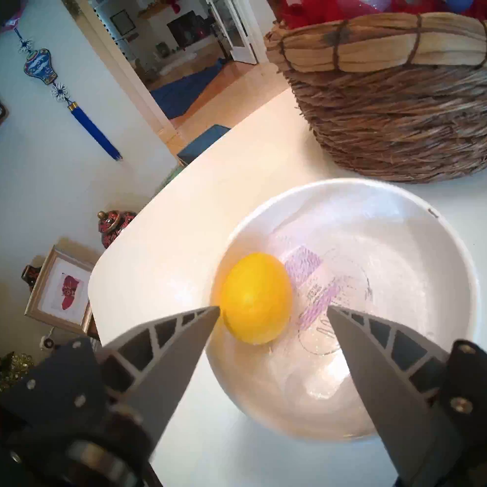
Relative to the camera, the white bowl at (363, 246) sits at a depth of 15.7 cm.
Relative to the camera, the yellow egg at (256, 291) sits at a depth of 13.0 cm.
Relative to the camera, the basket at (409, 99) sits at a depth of 12.5 cm.
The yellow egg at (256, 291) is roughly 4.1 cm across.
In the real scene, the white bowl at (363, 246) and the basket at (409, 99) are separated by 9.3 cm, point to point.
